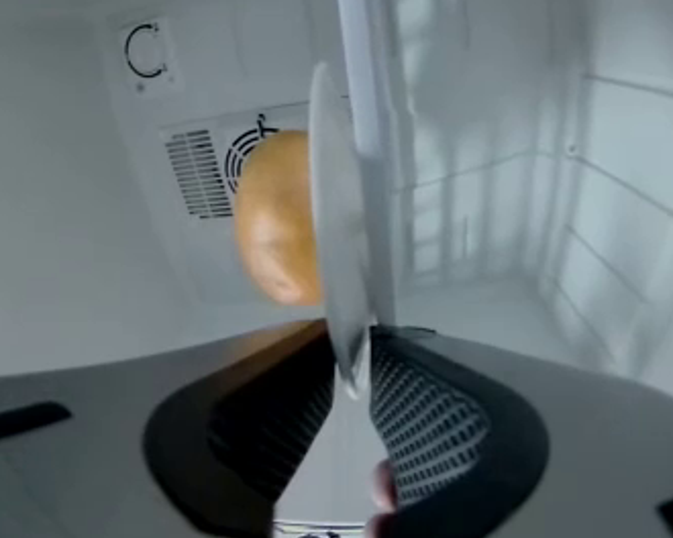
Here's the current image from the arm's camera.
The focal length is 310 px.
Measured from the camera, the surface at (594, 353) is 0.21 m away.
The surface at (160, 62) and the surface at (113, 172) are 0.11 m apart.
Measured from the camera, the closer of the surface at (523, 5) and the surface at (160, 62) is the surface at (523, 5).
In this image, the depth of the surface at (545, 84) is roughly 0.18 m.
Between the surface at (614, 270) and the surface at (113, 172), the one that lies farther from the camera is the surface at (113, 172).
